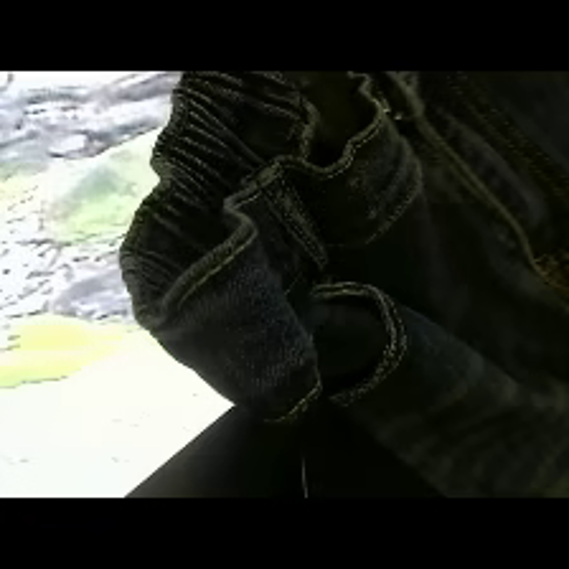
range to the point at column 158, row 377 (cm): 24
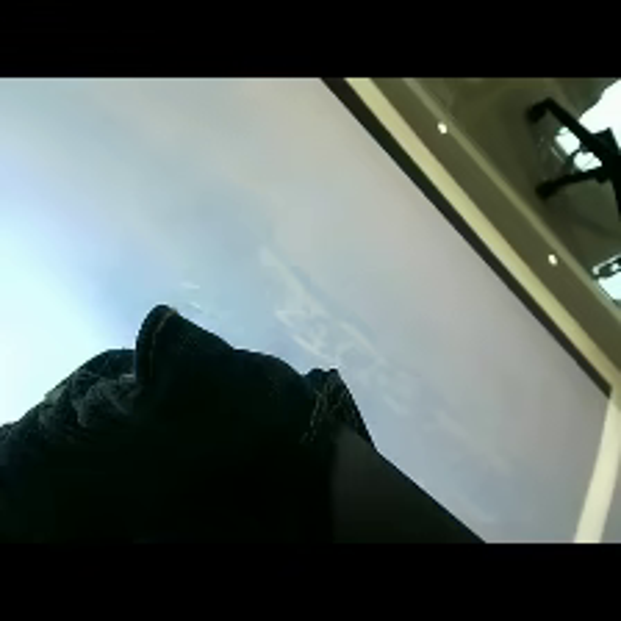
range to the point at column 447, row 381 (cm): 54
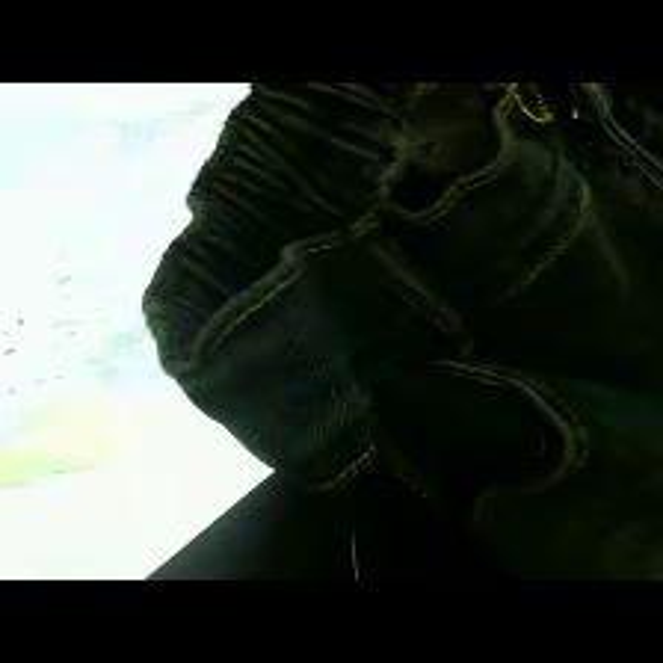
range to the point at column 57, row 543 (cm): 22
